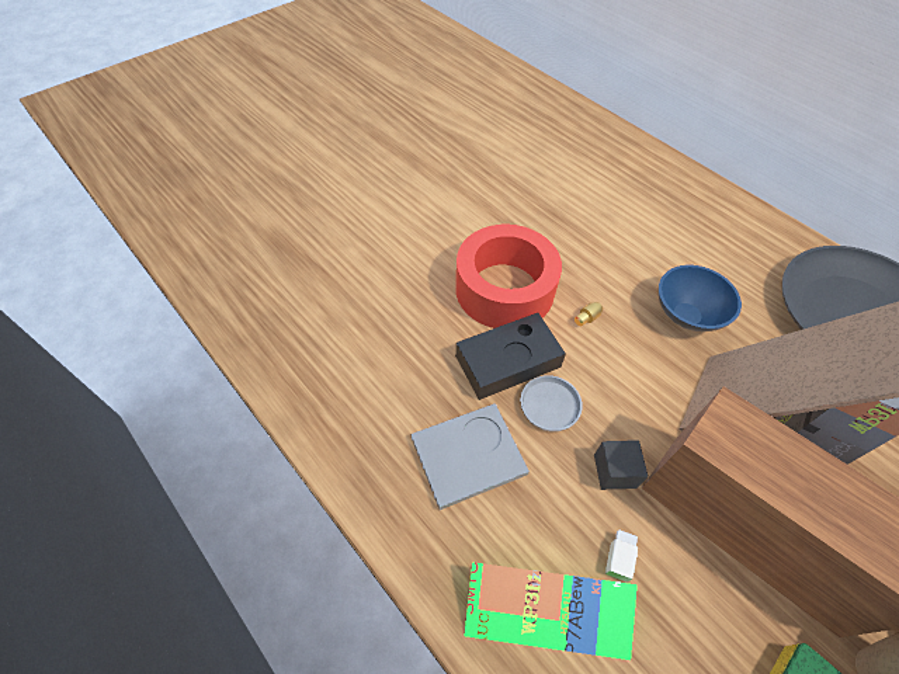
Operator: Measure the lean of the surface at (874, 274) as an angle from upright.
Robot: 64°
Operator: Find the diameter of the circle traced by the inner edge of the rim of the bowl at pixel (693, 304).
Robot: 8.0 cm
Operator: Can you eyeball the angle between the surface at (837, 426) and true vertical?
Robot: 0°
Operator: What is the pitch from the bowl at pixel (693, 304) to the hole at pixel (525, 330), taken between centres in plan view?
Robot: 19.4 cm
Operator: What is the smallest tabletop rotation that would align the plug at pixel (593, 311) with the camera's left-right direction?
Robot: 39°
